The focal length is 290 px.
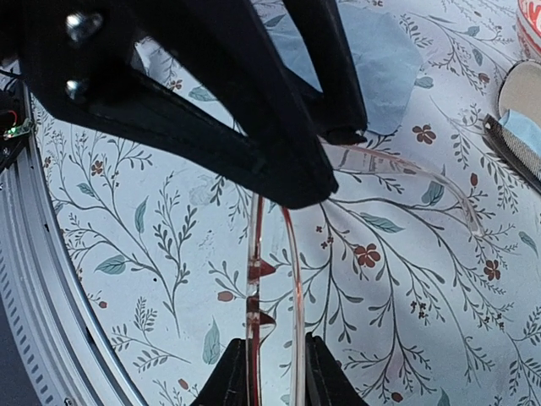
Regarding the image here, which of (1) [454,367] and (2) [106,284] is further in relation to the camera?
(2) [106,284]

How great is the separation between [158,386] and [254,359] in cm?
13.9

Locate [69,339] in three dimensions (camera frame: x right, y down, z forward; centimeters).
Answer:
(-17.1, 11.7, 18.3)

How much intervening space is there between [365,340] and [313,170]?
134 millimetres

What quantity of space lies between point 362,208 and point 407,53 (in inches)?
5.67

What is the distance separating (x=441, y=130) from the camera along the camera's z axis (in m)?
0.180

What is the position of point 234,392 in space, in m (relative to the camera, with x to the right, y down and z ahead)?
(-0.009, 0.048, 0.060)

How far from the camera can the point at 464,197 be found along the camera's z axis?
6.42 inches

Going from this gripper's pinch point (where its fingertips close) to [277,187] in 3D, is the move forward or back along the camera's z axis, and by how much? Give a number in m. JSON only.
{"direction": "back", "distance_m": 0.024}

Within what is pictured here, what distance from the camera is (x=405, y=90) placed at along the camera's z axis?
7.64 inches

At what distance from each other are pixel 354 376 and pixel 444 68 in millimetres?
240

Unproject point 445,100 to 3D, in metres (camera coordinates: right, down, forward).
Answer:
(0.134, -0.078, 0.186)

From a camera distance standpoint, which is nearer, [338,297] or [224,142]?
[224,142]

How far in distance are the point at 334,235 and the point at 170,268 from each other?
0.112 metres

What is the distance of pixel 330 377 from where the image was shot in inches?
2.57

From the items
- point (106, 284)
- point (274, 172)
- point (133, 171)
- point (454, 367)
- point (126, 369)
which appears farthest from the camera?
point (133, 171)

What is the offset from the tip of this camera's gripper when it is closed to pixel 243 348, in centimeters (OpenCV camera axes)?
(-1.0, -0.7, -1.3)

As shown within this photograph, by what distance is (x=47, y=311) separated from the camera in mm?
195

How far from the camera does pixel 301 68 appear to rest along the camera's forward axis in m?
0.218

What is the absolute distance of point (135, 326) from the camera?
17.8 cm

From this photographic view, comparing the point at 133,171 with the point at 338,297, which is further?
the point at 133,171

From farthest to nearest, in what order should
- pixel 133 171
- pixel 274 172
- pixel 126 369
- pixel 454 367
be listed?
1. pixel 133 171
2. pixel 126 369
3. pixel 454 367
4. pixel 274 172

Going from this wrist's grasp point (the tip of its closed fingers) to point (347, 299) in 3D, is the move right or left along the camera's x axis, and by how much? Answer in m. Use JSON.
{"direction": "right", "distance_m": 0.044}

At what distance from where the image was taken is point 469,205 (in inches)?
6.32

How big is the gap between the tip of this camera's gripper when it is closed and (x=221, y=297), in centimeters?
8.8

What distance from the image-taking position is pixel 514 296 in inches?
5.35

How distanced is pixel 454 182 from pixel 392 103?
73 millimetres
